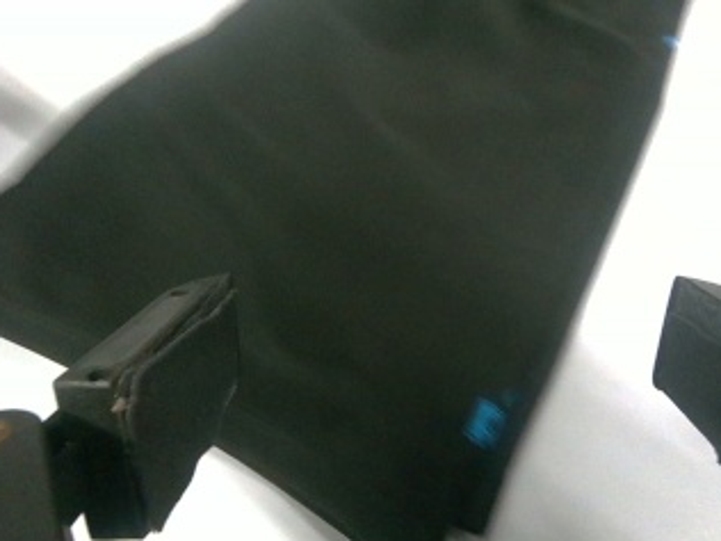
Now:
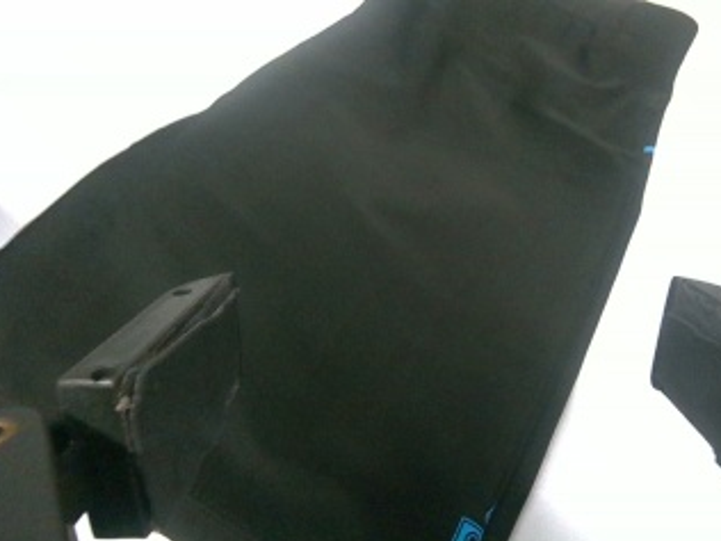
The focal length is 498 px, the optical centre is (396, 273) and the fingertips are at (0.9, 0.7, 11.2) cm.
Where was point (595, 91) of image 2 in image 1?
out of view
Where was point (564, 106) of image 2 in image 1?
[578, 1]
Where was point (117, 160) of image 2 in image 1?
[128, 87]
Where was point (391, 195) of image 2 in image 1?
[400, 103]
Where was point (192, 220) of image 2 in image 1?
[204, 138]
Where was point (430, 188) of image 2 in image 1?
[439, 94]
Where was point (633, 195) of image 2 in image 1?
[653, 87]
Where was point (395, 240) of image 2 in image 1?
[406, 148]
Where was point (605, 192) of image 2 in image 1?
[623, 86]
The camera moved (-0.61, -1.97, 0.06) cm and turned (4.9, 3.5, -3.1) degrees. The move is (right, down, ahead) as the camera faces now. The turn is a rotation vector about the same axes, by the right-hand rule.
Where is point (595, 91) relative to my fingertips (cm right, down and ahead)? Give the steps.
In image 1: out of view, so can't triangulate
Depth ~ 25.0 cm
Right of the camera = (x - centre x) * depth / focal length = (595 - 396) * 25.0 / 498 = 10.0 cm
Down from the camera = (y - centre y) * depth / focal length = (91 - 273) * 25.0 / 498 = -9.1 cm
From the fingertips = (right, down, depth) - fingertips = (10.0, -9.1, 25.0) - (0.9, 0.7, 11.2) = (9.1, -9.8, 13.8) cm
Would the fingertips close on that exact spot? no
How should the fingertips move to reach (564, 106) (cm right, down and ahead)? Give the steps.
In image 1: (578, 1)
Lens distortion: small
Corrected for the turn = (578, 1) rotated by (-4.9, -3.5, 3.1) degrees = (550, 67)
Disparity in y = 67 - 106 = -39 px
Pixels from centre = 67 - 273 = -206 px
Depth = (focal length * move down - pixels from centre * move ahead) / disparity = (498 * (-1.97) - (-206) * 0.06) / (-39) = (-981.06 - (-12.36)) / (-39) = -968.7 / (-39) = 24.8 cm
Right of the camera = (x - centre x) * depth / focal length = (564 - 396) * 24.8 / 498 = 8.4 cm
Down from the camera = (y - centre y) * depth / focal length = (106 - 273) * 24.8 / 498 = -8.3 cm
From the fingertips = (right, down, depth) - fingertips = (8.4, -8.3, 24.8) - (0.9, 0.7, 11.2) = (7.5, -9.0, 13.6) cm
Would the fingertips close on that exact spot? no
